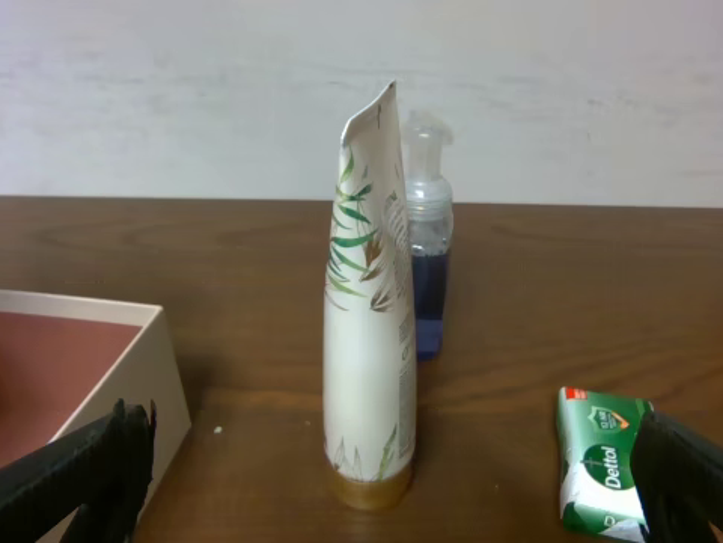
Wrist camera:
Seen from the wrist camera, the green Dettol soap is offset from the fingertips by 12 centimetres right.
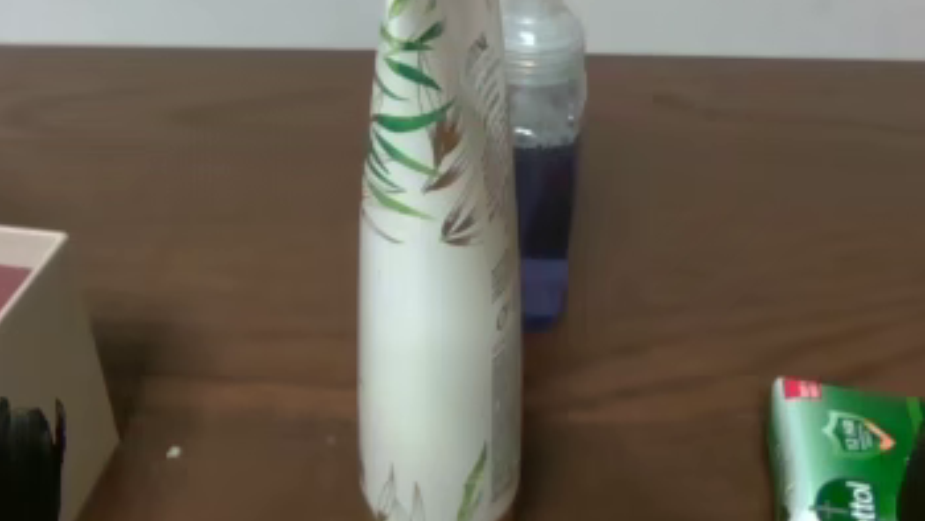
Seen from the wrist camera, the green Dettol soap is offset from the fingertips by 12 centimetres right.
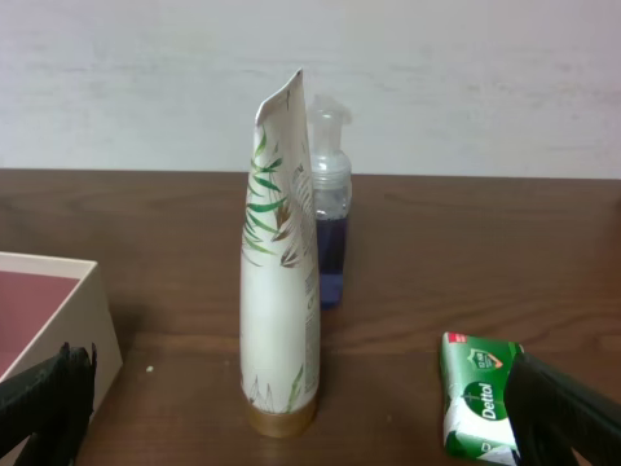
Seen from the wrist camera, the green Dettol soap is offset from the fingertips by 12 centimetres right.
